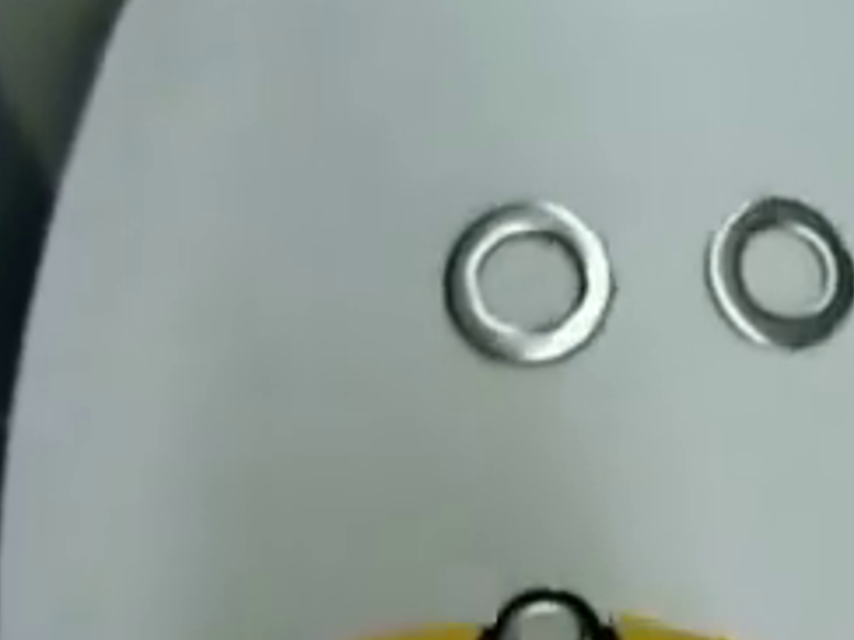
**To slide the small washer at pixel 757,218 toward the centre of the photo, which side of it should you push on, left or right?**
Right.

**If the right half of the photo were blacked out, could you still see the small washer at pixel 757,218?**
No.

